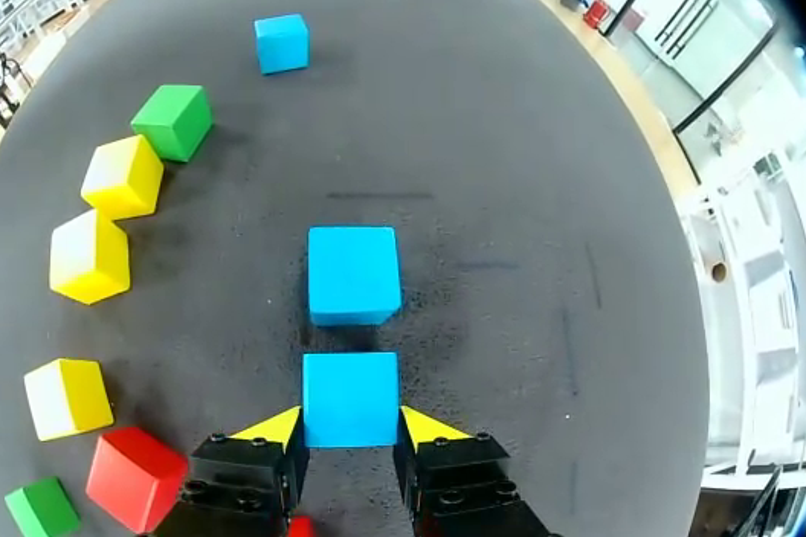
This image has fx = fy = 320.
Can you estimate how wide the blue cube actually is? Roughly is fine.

3 cm

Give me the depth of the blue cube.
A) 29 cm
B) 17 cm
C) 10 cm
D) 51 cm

C

